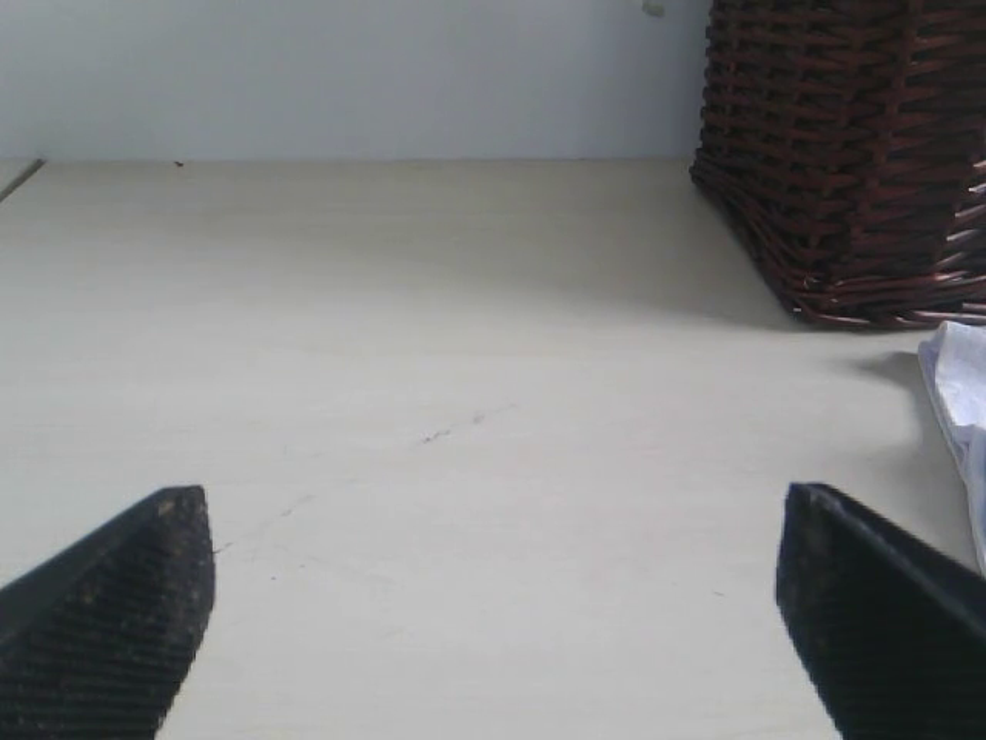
What's the sideways correction so the jaws line up with the basket at pixel (848, 153)? I need it in cm. Roughly is fine. Reply in plain English.
Close to 19 cm to the right.
How far laterally do the gripper fingers have to travel to be aligned with the T-shirt at pixel (959, 384)? I need it in cm. Roughly is fine. Reply in plain English.
25 cm to the right.
If we only count the gripper's forward direction, how far is the basket at pixel (848, 153) from the fingertips? I need it in cm. Roughly is fine. Reply in plain English.
Approximately 31 cm.
In the wrist camera, up or down from the end effector centerline, how far is the basket at pixel (848, 153)? I need it in cm. Roughly is fine. Reply in plain English.
Estimate: 2 cm up.
what's the forward distance to the T-shirt at pixel (959, 384) from the fingertips along the tool axis
I need it in cm. Roughly is fine. Reply in plain English.
I'd say 27 cm.
